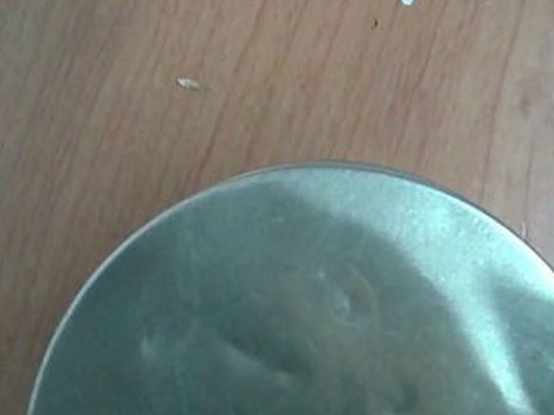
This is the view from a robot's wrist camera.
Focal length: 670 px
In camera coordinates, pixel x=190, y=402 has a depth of 0.091 meters.
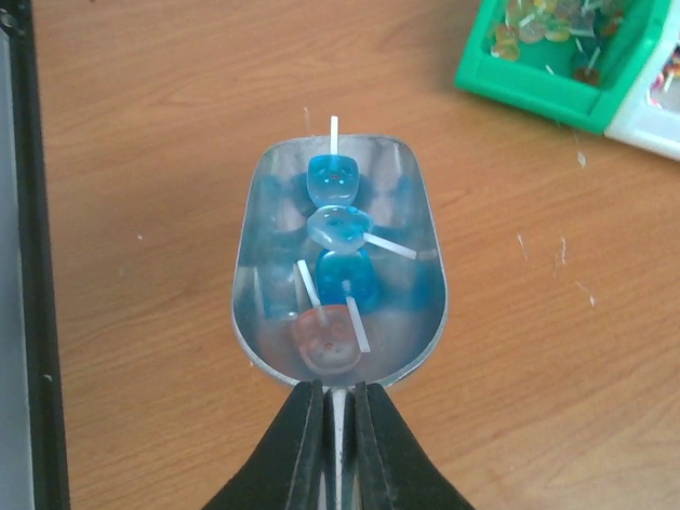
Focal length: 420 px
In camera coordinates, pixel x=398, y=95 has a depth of 0.371 meters.
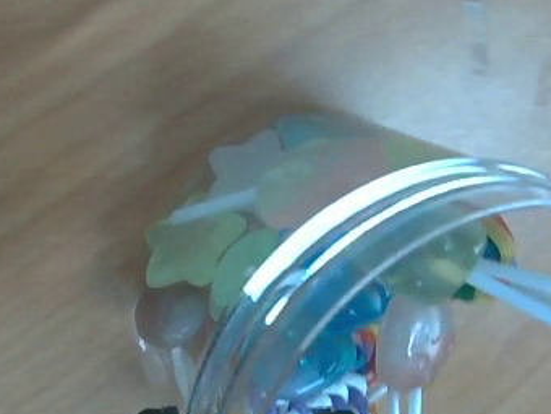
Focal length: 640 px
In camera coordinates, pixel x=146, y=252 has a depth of 0.133 meters.
